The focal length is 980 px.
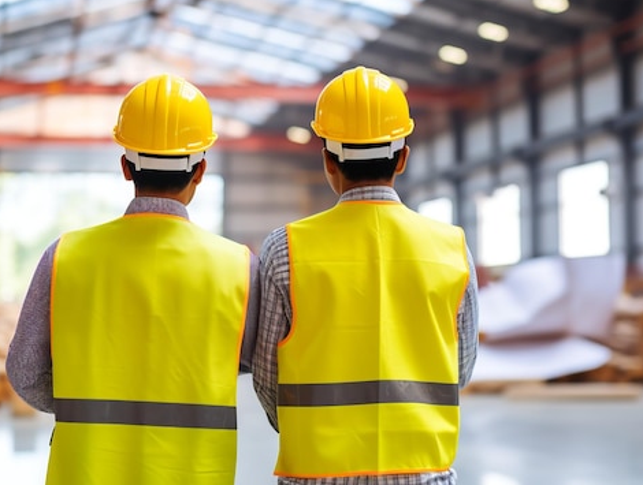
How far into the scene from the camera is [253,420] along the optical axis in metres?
10.8

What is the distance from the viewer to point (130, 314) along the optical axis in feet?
7.04

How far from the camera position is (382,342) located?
2.19 m

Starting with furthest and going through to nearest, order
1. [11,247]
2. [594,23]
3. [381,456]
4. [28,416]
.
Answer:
[11,247] → [594,23] → [28,416] → [381,456]

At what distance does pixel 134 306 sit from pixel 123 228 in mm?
188

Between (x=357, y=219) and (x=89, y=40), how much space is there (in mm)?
27592

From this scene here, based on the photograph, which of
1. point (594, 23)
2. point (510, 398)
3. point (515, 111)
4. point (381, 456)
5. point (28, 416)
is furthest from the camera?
point (515, 111)

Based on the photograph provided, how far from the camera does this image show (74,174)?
33155 mm

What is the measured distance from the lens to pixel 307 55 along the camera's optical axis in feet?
89.5

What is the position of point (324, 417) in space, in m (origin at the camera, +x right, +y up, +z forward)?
(0.01, -0.39, 2.18)

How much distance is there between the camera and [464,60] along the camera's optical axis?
2557 centimetres

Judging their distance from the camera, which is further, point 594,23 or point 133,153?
point 594,23

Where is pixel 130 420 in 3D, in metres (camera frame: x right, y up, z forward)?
(-0.41, -0.39, 2.13)

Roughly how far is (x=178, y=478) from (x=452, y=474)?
62 cm

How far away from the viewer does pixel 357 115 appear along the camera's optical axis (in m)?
2.34

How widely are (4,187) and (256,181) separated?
8.64 m

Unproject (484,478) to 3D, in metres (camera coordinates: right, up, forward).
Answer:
(1.14, -1.66, 6.95)

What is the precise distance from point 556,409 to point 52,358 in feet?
33.9

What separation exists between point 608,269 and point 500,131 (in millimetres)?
12492

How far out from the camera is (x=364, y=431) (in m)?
2.17

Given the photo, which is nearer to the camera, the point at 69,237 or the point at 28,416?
the point at 69,237

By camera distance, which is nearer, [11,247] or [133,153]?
[133,153]

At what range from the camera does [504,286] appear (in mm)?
14825
